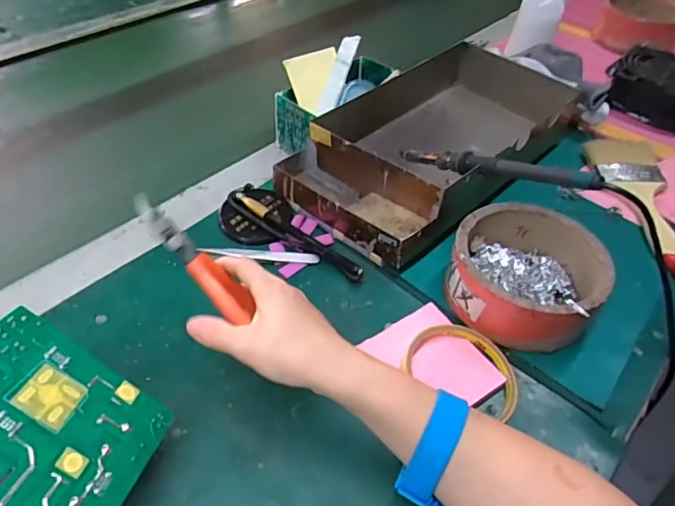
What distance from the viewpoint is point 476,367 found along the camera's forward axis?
1.281ft

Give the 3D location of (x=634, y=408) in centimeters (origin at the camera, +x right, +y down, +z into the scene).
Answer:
(21.9, 11.5, 37.7)

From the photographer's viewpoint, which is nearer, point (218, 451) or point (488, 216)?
point (218, 451)

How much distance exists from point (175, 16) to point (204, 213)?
0.484 meters

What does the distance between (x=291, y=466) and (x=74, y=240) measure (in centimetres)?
29.7

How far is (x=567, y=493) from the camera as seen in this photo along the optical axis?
0.266 metres

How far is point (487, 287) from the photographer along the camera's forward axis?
0.382 meters

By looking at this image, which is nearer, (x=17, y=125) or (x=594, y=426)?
(x=594, y=426)

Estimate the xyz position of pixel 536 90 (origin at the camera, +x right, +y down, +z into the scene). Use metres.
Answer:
(0.242, -0.198, 0.622)

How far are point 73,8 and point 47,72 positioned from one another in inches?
7.74

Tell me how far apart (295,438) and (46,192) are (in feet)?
1.254

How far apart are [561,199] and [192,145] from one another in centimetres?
41.8

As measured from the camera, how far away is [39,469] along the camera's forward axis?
0.831 ft

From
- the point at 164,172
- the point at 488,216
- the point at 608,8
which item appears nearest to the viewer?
the point at 488,216

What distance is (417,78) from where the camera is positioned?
1.934ft

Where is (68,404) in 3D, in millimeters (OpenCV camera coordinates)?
(-149, 84, 283)

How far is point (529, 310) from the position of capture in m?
0.370

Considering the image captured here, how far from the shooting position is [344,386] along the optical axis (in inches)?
11.50

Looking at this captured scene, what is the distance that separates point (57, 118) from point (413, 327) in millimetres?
516

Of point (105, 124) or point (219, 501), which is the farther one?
point (105, 124)

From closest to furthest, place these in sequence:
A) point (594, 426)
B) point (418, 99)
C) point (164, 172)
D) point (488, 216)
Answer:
point (594, 426) → point (488, 216) → point (164, 172) → point (418, 99)

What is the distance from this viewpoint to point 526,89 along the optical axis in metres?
0.632

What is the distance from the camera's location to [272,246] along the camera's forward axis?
0.472 meters
